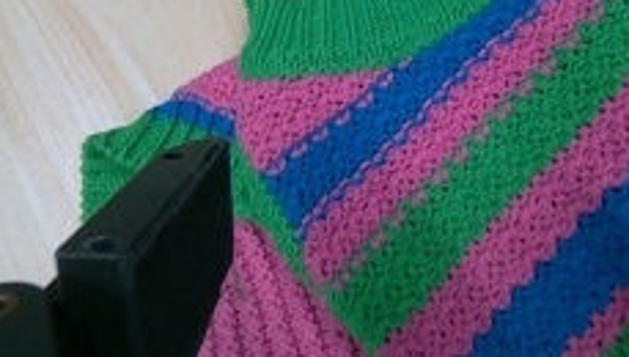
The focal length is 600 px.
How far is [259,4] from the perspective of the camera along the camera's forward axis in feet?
0.497

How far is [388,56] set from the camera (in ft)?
0.457

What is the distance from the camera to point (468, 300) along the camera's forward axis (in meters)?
0.123

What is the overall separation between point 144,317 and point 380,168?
75mm

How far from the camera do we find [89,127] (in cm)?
17.8

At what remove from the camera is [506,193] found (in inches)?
4.87

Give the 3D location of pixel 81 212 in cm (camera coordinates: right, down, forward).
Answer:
(-5.9, 0.8, 16.0)

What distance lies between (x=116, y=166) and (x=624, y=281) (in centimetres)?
11.9

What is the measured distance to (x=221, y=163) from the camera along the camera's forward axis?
9.5cm

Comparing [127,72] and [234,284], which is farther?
[127,72]

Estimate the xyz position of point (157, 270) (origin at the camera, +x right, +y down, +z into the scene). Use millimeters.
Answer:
(-18, 11, 73)

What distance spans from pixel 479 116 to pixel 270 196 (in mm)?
50

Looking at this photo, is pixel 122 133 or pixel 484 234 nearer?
pixel 484 234

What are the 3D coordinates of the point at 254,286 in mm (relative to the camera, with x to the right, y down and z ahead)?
(-15, 27, 155)

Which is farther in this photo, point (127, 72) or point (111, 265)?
point (127, 72)

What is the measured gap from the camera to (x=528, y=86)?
124 mm

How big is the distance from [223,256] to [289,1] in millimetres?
78

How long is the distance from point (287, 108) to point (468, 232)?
5.0cm

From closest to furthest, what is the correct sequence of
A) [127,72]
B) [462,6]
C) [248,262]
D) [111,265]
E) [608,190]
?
[111,265]
[608,190]
[462,6]
[248,262]
[127,72]

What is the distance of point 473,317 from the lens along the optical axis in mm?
122

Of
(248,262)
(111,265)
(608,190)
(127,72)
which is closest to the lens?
(111,265)

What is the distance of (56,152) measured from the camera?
17.9cm

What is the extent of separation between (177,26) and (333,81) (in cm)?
6.2
